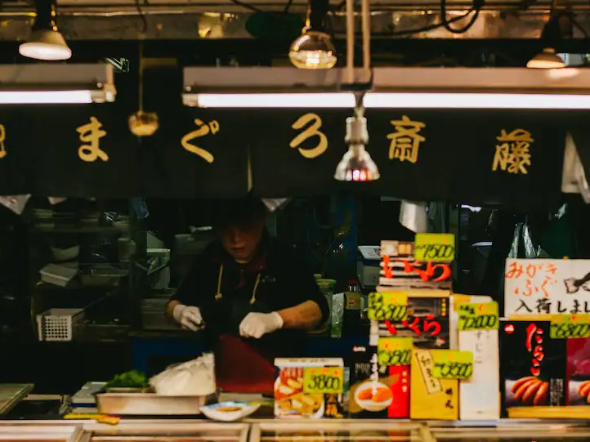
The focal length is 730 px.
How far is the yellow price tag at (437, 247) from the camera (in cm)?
478.1
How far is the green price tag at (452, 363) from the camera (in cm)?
461.3
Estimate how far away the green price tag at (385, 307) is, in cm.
471.1
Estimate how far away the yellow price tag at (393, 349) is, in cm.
465.2
